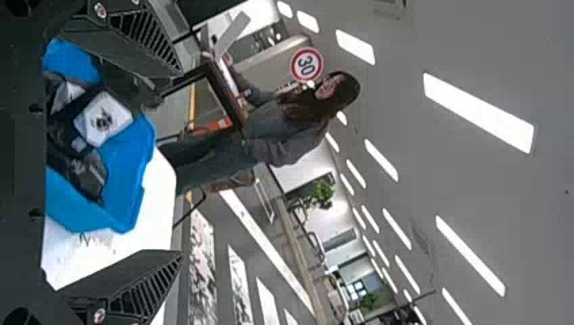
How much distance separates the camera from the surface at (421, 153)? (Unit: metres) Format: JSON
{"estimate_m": 3.99}
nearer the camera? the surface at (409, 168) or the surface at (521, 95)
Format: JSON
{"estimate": "surface at (521, 95)"}
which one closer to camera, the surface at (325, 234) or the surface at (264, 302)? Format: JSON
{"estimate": "surface at (264, 302)"}
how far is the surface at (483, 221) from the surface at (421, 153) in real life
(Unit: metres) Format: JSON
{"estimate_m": 1.12}
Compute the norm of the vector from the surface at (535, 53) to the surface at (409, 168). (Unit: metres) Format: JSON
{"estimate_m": 2.84}
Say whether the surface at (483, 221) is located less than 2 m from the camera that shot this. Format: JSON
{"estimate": false}
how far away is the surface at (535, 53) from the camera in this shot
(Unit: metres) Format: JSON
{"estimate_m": 1.84}
